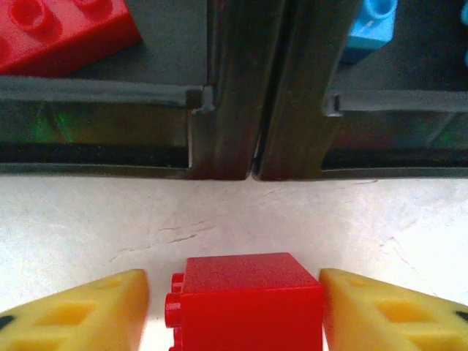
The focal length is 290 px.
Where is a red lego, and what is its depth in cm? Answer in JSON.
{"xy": [249, 303], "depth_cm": 7.5}
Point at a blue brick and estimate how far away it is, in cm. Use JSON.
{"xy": [374, 25], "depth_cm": 8.8}
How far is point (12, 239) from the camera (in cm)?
9.9
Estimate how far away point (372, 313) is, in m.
0.062
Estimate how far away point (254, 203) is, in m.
0.106
